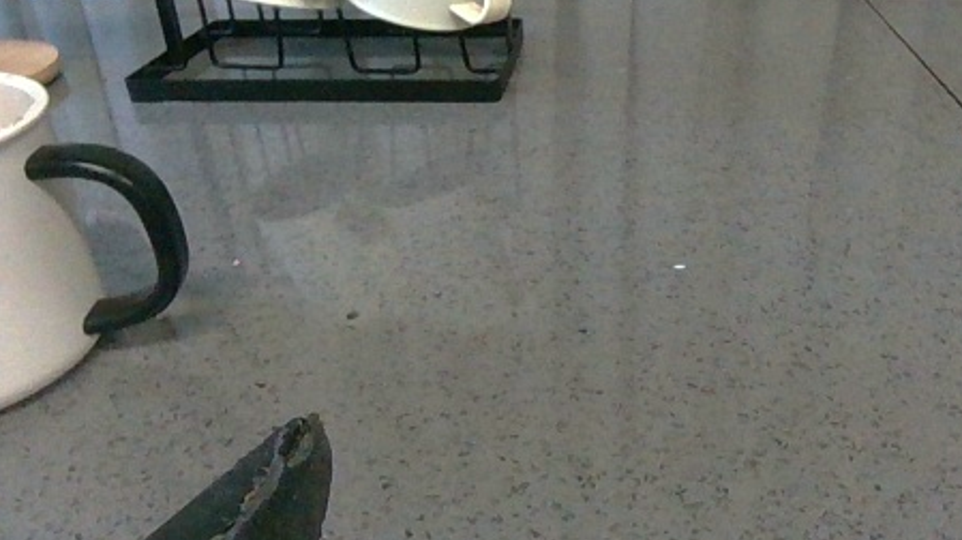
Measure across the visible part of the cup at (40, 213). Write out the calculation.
Physical size ≈ 9.7 cm
Edges: (40, 84), (40, 391)
Size in the image = 391 − 84 = 307 px
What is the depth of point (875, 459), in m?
0.246
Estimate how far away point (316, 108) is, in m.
0.494
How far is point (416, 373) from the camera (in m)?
0.283
